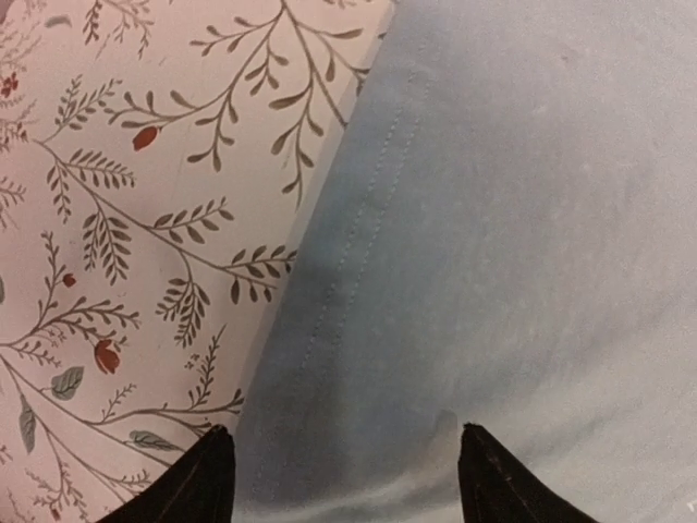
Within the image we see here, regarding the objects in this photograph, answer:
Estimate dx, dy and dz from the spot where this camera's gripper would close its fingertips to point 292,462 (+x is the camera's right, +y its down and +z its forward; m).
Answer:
(-0.018, 0.017, 0.016)

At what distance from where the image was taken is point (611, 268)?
0.111 m

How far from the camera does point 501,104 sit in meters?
0.114

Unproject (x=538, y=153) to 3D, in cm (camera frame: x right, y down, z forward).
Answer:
(6.7, -3.6, 11.3)

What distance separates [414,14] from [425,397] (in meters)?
0.134

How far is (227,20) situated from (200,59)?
19 mm

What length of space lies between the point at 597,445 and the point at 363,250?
11.9 cm

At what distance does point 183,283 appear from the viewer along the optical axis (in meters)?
0.112

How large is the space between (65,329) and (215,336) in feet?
0.214

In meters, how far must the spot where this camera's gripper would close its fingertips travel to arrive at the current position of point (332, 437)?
0.018

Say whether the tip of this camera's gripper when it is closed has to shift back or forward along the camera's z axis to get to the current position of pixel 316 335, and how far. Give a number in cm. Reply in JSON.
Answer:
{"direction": "forward", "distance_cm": 1.8}

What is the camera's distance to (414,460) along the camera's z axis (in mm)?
110

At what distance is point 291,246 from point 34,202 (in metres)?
0.113

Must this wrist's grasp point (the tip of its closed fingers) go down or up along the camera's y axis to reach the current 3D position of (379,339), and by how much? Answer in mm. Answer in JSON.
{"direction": "up", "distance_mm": 27}

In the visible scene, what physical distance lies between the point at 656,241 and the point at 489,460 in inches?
4.39

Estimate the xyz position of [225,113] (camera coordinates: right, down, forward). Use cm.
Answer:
(-4.0, -4.8, 11.5)

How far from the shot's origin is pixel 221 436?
0.281 feet

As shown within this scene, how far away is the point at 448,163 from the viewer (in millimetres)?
113

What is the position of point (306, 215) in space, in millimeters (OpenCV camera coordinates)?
(-12, -13, 113)

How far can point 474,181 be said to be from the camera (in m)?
0.113

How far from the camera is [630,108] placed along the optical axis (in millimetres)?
114

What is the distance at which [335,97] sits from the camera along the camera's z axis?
0.376 ft
